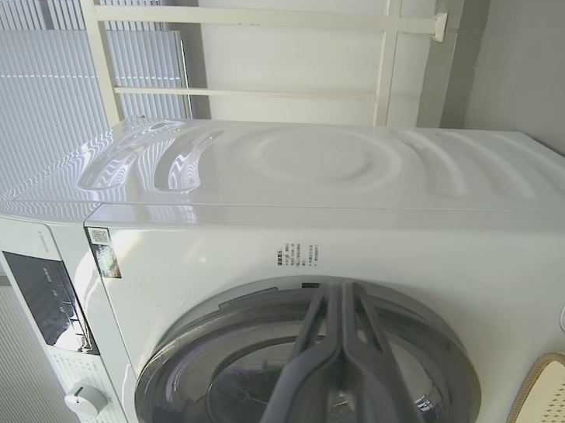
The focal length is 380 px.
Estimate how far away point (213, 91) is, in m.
1.10
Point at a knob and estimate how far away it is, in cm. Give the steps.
Pixel: (86, 401)
Edge pixels: (70, 388), (99, 412)
Apparent size = √((99 − 70)² + (412 − 388)²) = 38 px
True size ≈ 4.9 cm
Depth = focal length × true size ÷ apparent size = 380 × 4.9 ÷ 38 = 49.0 cm
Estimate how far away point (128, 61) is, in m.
1.07
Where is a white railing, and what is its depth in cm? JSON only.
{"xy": [386, 22], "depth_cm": 101.4}
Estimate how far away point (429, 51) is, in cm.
112.3
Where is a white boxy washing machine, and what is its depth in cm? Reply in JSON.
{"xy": [169, 241], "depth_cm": 38.1}
